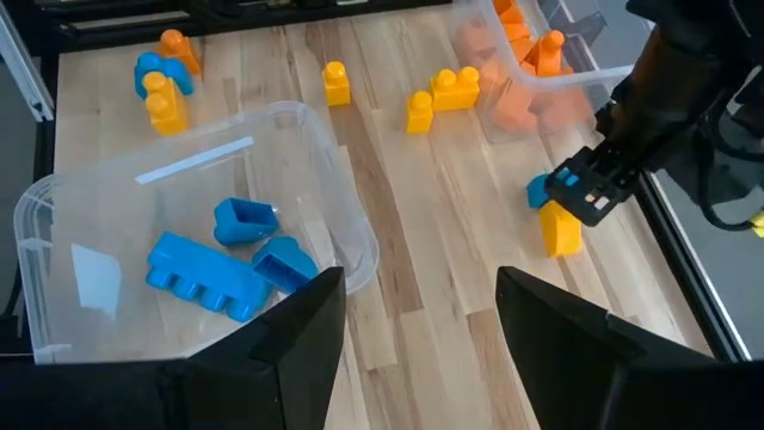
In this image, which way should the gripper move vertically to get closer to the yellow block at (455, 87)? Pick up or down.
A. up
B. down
A. up
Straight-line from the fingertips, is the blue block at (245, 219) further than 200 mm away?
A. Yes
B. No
A. Yes
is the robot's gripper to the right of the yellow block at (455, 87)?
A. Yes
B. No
B. No
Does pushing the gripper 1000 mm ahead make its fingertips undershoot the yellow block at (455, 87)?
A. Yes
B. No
B. No
